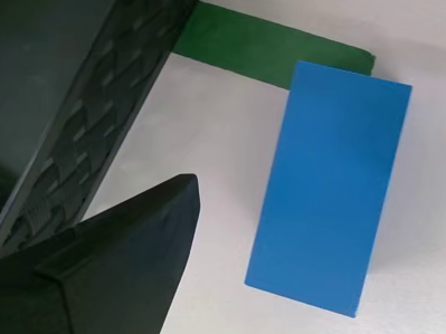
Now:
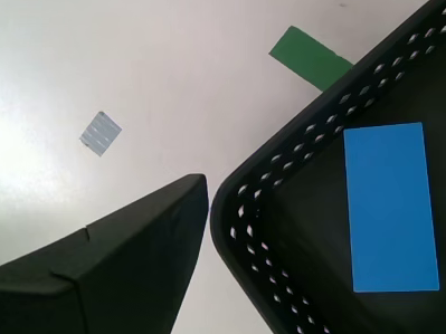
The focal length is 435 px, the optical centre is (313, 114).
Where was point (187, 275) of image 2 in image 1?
on the gripper
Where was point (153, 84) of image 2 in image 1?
out of view
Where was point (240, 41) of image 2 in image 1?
out of view
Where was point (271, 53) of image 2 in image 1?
out of view
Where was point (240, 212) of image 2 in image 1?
out of view
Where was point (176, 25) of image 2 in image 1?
out of view
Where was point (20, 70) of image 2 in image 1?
out of view
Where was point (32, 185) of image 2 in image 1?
out of view
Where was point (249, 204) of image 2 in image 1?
out of view
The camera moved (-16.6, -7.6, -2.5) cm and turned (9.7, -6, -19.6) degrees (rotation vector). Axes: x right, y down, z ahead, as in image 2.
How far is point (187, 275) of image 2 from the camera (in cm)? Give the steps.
Match in image 1: it moves with the camera, so can't triangulate
Depth by eye ≈ 9.4 cm
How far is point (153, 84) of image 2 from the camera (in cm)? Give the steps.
Match in image 1: out of view, so can't triangulate
Depth by eye ≈ 30.2 cm
